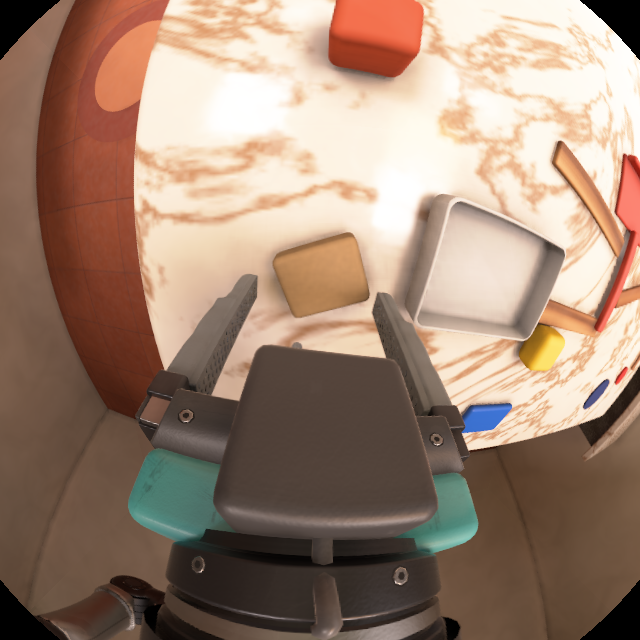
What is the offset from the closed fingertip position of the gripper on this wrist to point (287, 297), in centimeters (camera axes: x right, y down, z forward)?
(-2.1, 0.2, 0.7)

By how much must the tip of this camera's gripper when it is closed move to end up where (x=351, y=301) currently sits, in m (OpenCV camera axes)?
(0.025, 0.005, 0.008)

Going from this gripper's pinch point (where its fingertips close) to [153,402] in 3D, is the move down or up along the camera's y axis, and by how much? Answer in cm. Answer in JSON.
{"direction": "down", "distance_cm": 4.4}

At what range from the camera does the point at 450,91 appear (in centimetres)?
10.6

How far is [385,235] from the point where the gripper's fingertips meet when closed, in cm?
6.7

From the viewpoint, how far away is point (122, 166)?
0.786 meters

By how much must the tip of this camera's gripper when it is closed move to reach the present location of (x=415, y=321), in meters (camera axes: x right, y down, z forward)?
(0.073, 0.019, 0.007)

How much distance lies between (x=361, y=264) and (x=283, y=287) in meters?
0.056

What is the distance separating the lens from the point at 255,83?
0.362 ft

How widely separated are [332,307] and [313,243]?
0.156ft

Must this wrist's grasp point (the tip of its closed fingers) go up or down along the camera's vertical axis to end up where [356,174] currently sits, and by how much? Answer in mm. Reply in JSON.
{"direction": "up", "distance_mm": 81}

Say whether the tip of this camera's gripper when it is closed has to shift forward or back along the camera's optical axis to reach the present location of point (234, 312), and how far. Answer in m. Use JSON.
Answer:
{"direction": "back", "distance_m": 0.050}

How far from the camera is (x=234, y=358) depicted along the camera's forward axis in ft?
0.771

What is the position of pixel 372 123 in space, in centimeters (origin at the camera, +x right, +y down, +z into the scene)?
(3.5, -13.2, 12.8)

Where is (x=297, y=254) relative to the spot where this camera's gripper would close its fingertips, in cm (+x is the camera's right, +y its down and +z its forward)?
(-1.2, -2.5, -0.9)

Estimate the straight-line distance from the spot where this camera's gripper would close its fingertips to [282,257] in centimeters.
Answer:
3.4

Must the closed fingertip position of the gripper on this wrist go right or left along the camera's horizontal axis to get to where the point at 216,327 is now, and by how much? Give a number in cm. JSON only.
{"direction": "left", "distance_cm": 4.4}

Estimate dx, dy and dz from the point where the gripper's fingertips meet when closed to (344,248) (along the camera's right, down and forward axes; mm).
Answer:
(18, -28, -13)

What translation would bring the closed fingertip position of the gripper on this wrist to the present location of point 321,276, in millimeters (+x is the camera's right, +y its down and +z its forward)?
(3, -12, -2)

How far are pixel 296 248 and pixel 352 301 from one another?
54 millimetres
